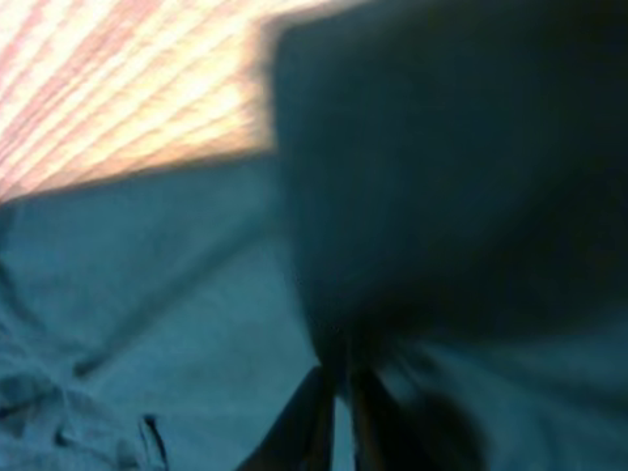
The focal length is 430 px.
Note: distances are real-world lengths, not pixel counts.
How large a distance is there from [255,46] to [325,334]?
9.8 cm

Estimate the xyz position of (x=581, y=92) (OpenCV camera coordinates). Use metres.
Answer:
(0.064, -0.034, 0.096)

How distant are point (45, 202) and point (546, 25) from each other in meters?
0.21

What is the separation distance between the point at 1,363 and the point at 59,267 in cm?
12.9

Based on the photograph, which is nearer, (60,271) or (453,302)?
(453,302)

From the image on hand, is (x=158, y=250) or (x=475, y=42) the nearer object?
(x=475, y=42)

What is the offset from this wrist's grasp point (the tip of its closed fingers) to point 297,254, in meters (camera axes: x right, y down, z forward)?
(-0.011, -0.028, 0.048)

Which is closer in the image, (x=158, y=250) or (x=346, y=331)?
(x=346, y=331)

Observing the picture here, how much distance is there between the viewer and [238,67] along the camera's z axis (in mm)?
139

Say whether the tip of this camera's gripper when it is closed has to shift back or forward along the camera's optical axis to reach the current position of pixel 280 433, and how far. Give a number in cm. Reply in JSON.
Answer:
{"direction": "back", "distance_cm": 3.2}

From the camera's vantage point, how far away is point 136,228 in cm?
17.5

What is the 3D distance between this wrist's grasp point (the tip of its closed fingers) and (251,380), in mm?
85

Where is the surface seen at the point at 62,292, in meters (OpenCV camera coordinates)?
(-0.117, 0.027, 0.205)

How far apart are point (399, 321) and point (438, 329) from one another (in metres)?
0.01

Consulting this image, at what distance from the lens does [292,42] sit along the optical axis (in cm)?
12.5

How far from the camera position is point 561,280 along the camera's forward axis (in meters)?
0.12

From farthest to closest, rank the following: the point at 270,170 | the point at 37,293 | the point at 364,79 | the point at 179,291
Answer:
1. the point at 37,293
2. the point at 179,291
3. the point at 270,170
4. the point at 364,79

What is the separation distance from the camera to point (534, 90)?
0.10 meters

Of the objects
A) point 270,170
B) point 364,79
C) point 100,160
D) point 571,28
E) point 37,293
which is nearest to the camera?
point 571,28

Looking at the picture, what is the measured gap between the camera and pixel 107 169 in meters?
0.19

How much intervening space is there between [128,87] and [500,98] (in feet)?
0.44

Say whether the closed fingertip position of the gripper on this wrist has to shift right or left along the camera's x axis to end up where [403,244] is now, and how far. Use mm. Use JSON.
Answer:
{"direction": "right", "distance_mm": 22}

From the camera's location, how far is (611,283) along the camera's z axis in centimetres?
11.0

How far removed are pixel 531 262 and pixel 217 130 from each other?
0.367 feet

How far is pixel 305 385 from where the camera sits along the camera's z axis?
0.08m

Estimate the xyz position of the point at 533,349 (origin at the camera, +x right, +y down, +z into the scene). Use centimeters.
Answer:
(6.6, 3.5, 12.4)

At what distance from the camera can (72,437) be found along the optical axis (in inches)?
10.45
